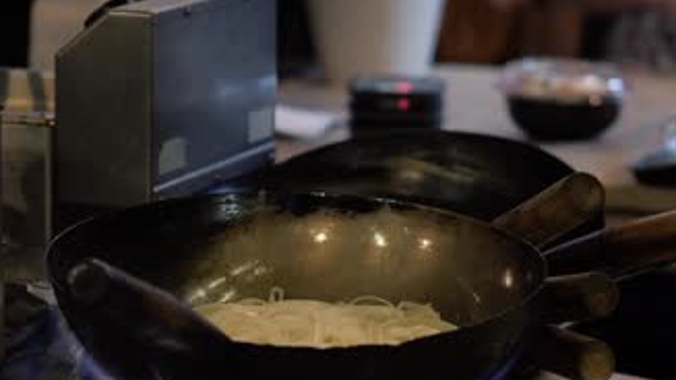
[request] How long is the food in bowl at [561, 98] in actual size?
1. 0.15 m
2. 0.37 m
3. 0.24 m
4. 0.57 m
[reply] 1
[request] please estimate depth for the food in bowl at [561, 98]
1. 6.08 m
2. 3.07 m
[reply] 2
